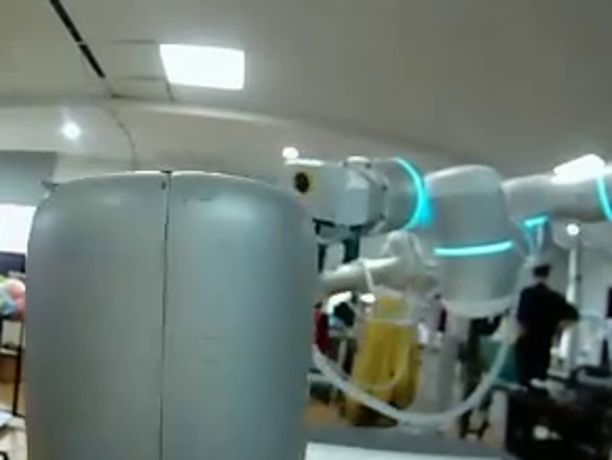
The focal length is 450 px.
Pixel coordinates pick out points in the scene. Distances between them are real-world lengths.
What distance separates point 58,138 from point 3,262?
1577mm

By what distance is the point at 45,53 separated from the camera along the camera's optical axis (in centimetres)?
284.5

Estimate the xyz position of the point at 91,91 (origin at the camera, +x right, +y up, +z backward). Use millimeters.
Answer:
(-1812, 1314, -3559)

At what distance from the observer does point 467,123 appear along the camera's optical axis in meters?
3.608

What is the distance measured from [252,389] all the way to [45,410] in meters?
0.034

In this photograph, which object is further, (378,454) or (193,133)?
(193,133)

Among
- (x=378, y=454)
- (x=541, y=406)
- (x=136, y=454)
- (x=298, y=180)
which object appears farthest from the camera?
(x=541, y=406)

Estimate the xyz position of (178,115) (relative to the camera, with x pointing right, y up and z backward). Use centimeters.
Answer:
(-111.1, 108.3, -391.6)

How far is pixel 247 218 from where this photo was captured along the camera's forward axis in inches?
2.73

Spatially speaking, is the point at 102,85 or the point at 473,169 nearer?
the point at 473,169

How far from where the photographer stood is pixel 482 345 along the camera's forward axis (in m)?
2.310

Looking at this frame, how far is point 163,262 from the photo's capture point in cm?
6.2

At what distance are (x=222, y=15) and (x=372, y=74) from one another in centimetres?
115.2

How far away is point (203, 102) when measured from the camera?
3.842 meters

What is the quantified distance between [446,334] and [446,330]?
2.3 centimetres

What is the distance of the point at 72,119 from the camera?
12.804 ft

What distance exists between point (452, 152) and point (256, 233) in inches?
178.88

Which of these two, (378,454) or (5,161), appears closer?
(378,454)

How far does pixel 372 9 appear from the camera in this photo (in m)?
2.404

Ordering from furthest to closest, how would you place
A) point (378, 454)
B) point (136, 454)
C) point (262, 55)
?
point (262, 55) → point (378, 454) → point (136, 454)

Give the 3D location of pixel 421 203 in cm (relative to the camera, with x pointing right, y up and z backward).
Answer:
(14.6, 3.6, -55.2)

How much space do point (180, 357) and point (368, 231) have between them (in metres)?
0.473

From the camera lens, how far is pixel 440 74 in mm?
2979
